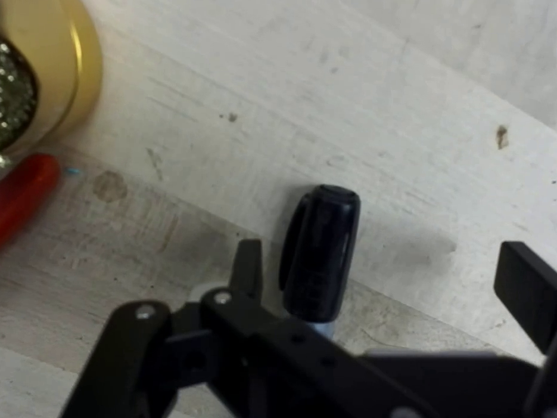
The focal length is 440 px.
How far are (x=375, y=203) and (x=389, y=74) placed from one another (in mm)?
50

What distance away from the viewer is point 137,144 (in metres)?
0.166

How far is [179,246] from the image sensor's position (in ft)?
0.584

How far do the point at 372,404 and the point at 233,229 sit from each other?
0.372 ft

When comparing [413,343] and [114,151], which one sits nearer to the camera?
[114,151]

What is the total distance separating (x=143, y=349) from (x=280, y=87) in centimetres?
10.4

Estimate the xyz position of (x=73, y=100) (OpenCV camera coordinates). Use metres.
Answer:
(-0.064, -0.034, 0.141)

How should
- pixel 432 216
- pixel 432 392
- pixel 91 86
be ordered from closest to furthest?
pixel 432 392
pixel 91 86
pixel 432 216

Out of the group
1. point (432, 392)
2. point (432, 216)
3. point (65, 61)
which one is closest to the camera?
point (432, 392)

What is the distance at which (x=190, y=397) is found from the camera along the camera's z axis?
0.654ft

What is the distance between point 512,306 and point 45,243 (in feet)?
0.575

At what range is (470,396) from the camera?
0.083 metres

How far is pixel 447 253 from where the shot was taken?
0.182m

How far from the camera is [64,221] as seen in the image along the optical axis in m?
0.174

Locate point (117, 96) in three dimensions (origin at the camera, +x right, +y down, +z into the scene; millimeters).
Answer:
(-58, -40, 161)

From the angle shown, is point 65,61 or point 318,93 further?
point 318,93

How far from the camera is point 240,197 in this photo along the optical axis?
0.566 feet

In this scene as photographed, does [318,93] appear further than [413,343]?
No

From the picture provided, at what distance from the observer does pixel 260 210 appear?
0.572 feet

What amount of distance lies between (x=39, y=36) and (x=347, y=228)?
0.359 ft

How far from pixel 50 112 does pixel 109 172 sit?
4.0 centimetres

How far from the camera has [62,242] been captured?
17.6 cm

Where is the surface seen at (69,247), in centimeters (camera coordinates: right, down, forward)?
(-8.2, 1.5, 17.7)
